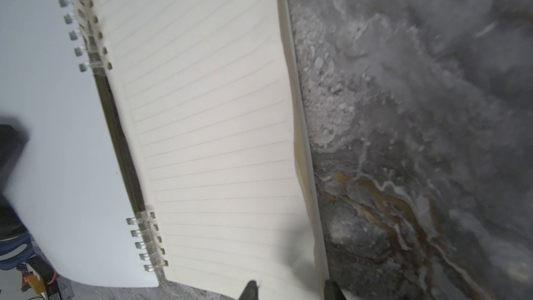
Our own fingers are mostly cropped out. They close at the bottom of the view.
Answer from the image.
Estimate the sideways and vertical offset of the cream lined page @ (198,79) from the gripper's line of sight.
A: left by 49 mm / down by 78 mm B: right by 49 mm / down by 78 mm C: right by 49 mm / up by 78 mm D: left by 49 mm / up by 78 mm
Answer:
D
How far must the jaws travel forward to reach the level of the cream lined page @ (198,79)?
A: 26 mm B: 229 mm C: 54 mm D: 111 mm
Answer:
C
